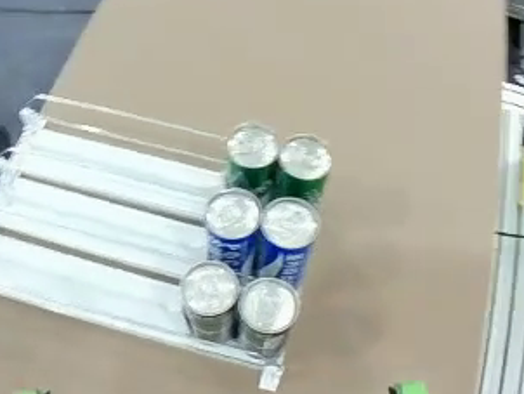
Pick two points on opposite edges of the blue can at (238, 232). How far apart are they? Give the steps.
Actual size ≈ 4.5 cm
Edges: (207, 229), (257, 235)
Apparent size = √((257 − 207)² + (235 − 229)²) = 50 px
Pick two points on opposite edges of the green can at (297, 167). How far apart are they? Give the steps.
Actual size ≈ 4.7 cm
Edges: (280, 165), (328, 172)
Apparent size = √((328 − 280)² + (172 − 165)²) = 49 px
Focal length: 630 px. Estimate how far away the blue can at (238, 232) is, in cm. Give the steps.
Depth = focal length × actual size / apparent size = 630 × 4.5 / 50 = 56.7 cm
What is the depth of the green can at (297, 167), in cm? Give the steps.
Depth = focal length × actual size / apparent size = 630 × 4.7 / 49 = 60.4 cm
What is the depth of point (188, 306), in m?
0.547
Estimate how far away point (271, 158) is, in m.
0.594
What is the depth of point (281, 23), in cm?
85.3
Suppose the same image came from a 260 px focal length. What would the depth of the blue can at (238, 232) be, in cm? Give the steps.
Depth = focal length × actual size / apparent size = 260 × 4.5 / 50 = 23.4 cm
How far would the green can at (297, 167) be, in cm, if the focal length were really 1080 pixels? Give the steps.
Depth = focal length × actual size / apparent size = 1080 × 4.7 / 49 = 103.6 cm
